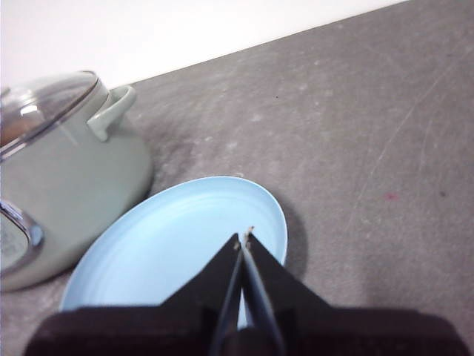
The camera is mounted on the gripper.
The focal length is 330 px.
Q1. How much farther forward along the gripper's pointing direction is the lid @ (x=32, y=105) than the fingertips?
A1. It's 31.0 cm.

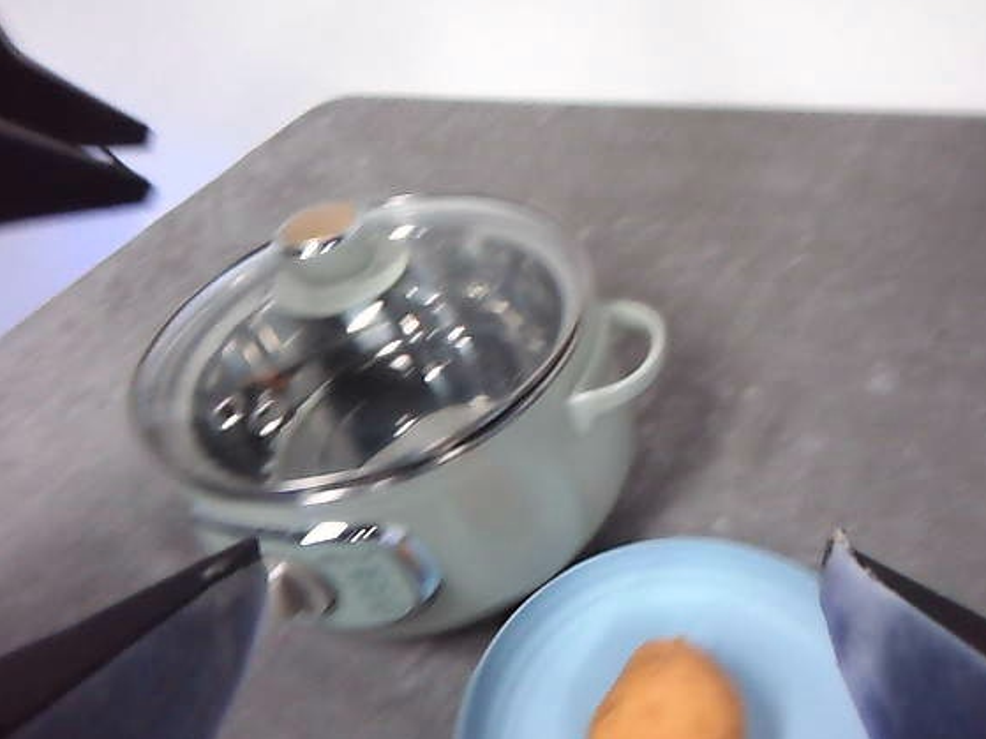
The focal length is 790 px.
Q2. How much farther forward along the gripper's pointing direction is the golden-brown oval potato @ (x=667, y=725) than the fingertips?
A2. It's 13.0 cm.

